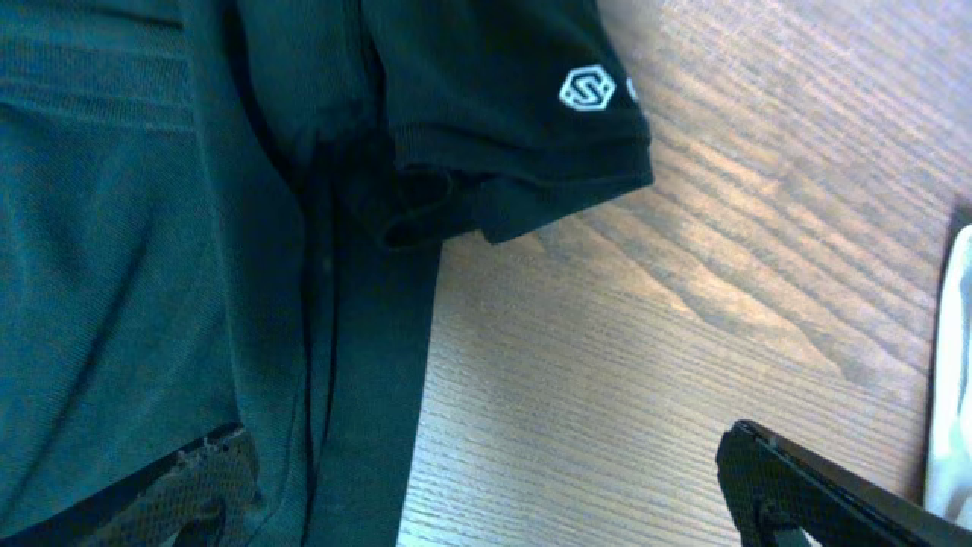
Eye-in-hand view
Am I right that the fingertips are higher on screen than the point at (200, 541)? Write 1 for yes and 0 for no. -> 1
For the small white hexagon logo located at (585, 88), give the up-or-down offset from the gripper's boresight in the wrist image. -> up: 54 mm
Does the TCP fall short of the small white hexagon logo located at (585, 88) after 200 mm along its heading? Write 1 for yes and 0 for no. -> 0
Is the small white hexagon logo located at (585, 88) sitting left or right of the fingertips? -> right
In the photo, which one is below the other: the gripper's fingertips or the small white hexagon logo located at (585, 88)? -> the gripper's fingertips
